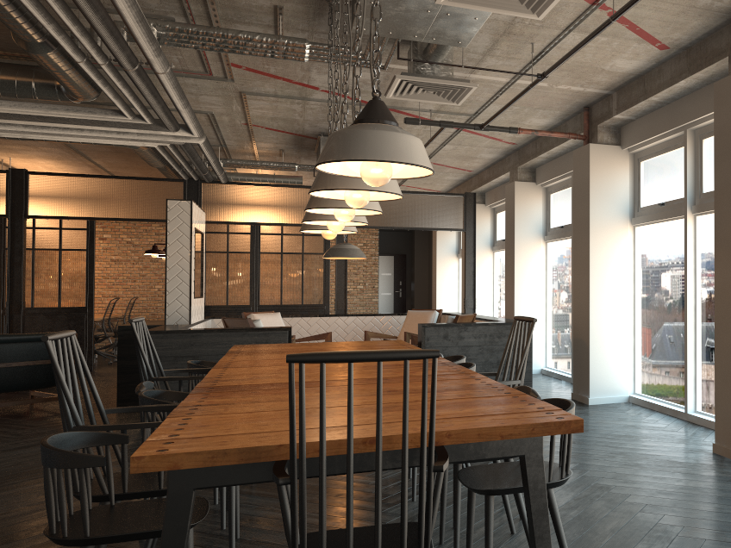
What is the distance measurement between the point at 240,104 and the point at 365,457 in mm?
6564

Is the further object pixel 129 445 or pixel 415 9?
pixel 129 445

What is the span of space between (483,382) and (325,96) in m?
5.20

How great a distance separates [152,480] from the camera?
3.11m

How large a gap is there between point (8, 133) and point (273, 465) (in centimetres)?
744

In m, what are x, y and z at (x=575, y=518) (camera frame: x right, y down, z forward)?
(1.03, 1.25, 3.54)

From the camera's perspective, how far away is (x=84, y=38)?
17.0 feet

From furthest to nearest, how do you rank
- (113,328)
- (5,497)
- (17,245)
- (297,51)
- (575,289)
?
(113,328)
(17,245)
(575,289)
(297,51)
(5,497)

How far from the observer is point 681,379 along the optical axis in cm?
610

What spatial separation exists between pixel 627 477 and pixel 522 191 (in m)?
6.13

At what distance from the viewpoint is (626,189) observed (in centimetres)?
704

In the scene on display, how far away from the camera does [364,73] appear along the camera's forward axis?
673 centimetres

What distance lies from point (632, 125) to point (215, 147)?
19.8 feet

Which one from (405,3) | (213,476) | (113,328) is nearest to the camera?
(213,476)

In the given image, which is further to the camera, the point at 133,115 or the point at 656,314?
the point at 133,115

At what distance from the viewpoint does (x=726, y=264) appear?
4.51m

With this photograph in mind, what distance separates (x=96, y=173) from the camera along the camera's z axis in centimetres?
1387

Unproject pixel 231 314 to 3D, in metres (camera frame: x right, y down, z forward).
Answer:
(-1.95, 0.62, 12.46)

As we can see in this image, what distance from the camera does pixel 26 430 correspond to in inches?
287

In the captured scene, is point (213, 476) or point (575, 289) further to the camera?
point (575, 289)

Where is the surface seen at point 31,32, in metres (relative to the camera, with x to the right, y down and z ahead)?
(-1.98, -1.52, 5.43)

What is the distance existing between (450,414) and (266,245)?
1045 centimetres

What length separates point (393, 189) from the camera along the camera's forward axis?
2950mm
